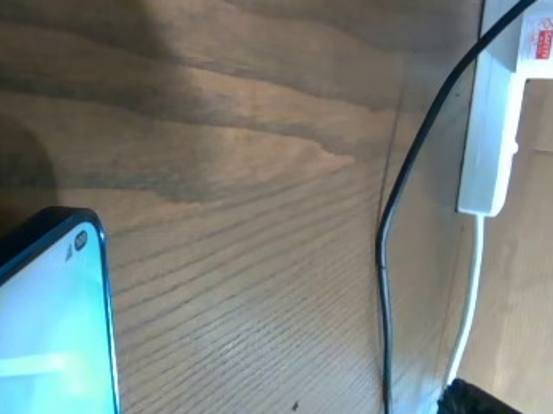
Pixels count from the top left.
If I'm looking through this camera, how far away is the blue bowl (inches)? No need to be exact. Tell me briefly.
The camera can't see the blue bowl from here.
